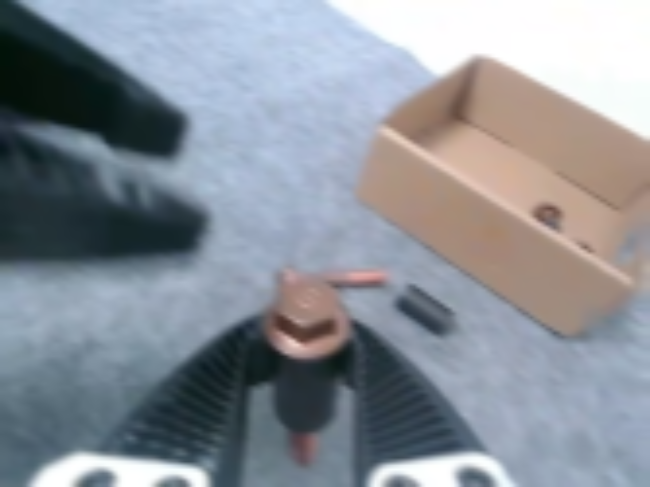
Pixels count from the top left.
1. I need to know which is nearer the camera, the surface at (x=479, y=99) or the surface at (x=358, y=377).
surface at (x=358, y=377)
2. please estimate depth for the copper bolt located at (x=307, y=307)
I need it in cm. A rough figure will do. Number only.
11
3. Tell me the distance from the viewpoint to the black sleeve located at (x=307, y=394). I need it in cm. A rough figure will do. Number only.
12
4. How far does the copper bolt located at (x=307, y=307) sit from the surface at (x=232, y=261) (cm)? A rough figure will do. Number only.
19
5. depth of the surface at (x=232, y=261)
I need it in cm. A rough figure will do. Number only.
30
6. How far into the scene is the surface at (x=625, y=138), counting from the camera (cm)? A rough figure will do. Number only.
39
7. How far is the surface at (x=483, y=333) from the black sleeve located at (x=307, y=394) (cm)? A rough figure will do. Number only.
21
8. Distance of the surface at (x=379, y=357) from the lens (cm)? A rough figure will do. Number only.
11
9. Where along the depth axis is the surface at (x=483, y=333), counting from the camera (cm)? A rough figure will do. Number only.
30
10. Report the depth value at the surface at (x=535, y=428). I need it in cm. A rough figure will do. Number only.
27
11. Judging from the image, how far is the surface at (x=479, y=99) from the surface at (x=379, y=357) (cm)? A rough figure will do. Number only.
39
